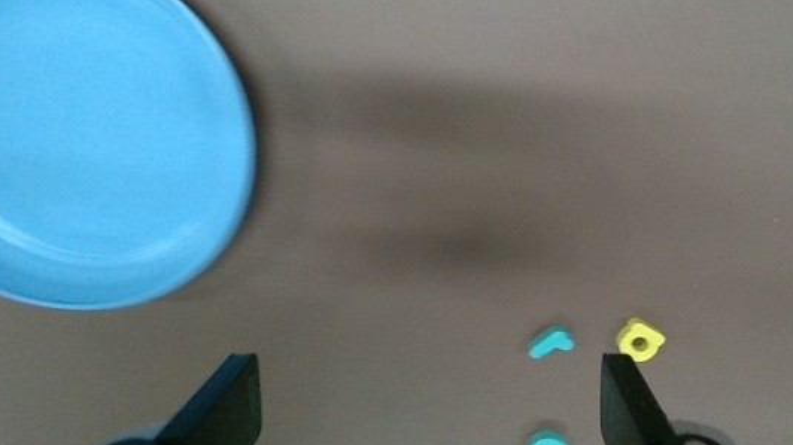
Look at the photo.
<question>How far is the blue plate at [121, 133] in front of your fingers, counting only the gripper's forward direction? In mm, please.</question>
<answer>157mm</answer>
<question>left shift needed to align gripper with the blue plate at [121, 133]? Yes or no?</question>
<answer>Yes</answer>
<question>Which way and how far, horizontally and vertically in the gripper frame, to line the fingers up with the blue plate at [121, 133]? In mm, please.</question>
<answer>Left by 181mm, then up by 57mm</answer>
